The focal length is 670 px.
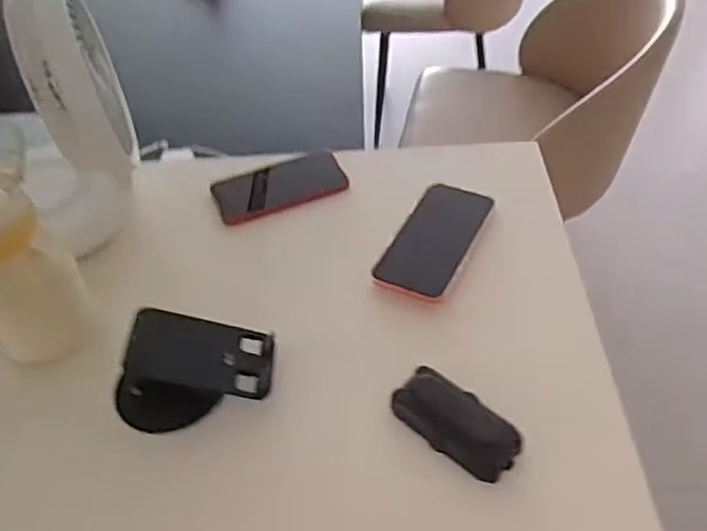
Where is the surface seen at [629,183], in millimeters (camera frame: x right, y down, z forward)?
(1050, -313, 2471)

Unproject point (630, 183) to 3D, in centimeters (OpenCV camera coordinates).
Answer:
(105.2, -31.2, 247.0)

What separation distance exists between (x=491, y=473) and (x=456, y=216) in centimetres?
28.2

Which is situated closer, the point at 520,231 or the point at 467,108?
the point at 520,231

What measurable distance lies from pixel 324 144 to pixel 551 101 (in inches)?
27.24

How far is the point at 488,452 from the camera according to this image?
0.526 meters

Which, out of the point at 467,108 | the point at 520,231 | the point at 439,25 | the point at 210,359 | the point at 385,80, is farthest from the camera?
the point at 385,80

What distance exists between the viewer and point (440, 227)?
69.3 centimetres

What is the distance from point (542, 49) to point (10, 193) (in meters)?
1.405

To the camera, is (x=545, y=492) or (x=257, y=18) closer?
(x=545, y=492)

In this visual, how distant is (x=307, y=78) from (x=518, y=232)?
139.4 centimetres

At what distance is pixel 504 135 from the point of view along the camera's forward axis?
1745mm

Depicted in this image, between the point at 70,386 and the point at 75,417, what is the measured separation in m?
0.031

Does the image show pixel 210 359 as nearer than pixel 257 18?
Yes

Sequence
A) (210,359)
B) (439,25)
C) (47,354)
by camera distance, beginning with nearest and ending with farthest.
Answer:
(210,359) → (47,354) → (439,25)

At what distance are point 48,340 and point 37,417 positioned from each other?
71mm

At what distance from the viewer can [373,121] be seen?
227.9cm

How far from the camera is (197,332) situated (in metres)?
0.575

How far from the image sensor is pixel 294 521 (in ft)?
2.014

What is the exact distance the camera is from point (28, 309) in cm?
59.2

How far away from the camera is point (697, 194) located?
2534mm

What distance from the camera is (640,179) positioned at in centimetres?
245.2

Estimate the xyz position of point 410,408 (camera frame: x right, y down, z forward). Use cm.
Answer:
(4.7, 11.6, 54.4)
